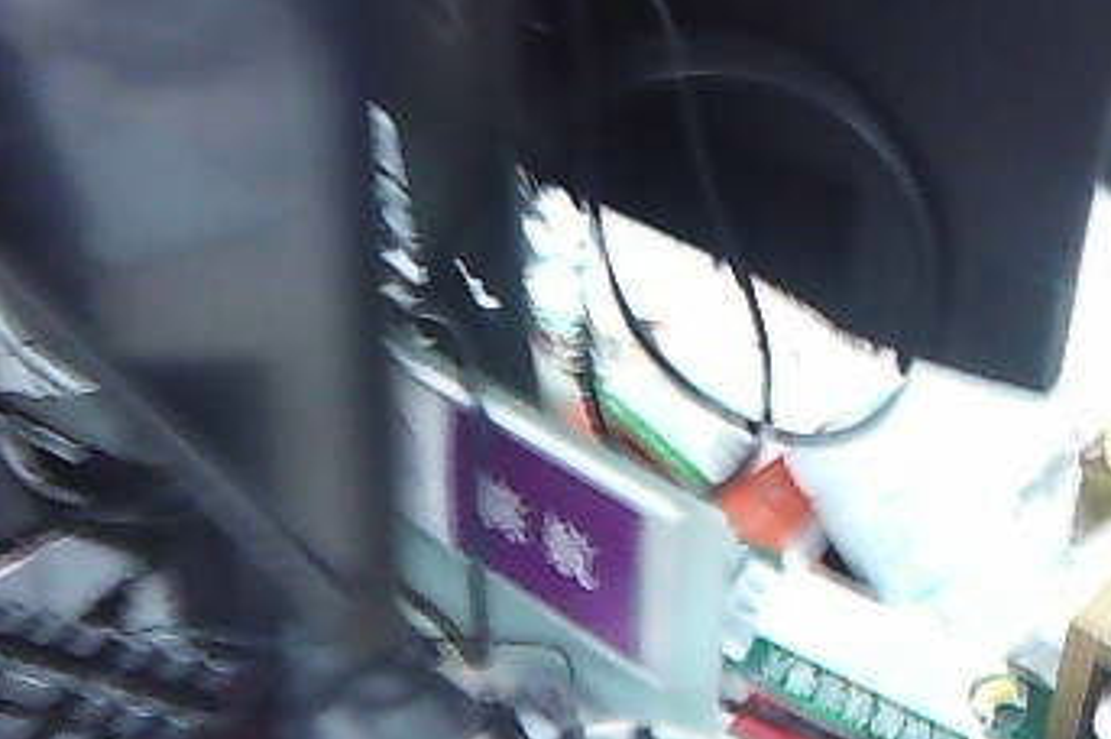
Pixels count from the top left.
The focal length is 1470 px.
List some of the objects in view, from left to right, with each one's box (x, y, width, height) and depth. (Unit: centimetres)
- black cable: [411, 305, 81, 359]; 66.4 cm
- purple sign: [450, 412, 195, 246]; 61.4 cm

